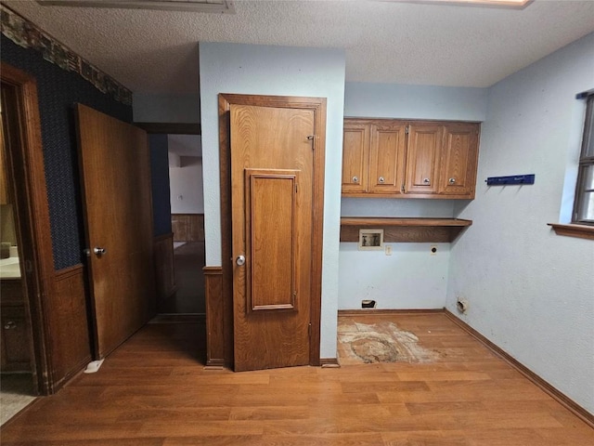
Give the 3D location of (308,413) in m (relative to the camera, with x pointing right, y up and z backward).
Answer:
(0.07, -1.16, -1.53)

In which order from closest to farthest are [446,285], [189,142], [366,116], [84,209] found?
[84,209] < [366,116] < [446,285] < [189,142]

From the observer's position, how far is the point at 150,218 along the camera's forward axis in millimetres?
2643

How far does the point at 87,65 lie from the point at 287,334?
2596mm

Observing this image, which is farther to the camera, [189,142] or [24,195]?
[189,142]

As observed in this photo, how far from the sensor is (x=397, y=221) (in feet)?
8.27

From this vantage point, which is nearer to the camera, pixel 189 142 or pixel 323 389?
pixel 323 389

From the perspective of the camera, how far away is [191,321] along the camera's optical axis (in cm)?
264

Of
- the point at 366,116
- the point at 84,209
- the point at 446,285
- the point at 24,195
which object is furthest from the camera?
the point at 446,285

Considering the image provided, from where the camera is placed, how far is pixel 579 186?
1.69 m

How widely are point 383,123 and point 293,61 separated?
1.08 m

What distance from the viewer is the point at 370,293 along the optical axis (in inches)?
110

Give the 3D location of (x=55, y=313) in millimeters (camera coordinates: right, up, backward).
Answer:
(-1619, -606, -1668)

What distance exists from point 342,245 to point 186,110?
2.16 m

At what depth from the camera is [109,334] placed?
2053mm

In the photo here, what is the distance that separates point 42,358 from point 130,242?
0.98 meters

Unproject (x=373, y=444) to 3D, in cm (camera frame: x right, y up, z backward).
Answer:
(41, -119, -134)

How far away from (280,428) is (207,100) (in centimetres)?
210

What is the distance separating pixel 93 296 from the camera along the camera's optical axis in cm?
191

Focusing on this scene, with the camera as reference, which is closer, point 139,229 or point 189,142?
point 139,229

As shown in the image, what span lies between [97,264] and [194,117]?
1.62 m

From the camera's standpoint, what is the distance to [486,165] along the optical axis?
7.66 ft

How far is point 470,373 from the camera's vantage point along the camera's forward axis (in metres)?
1.90
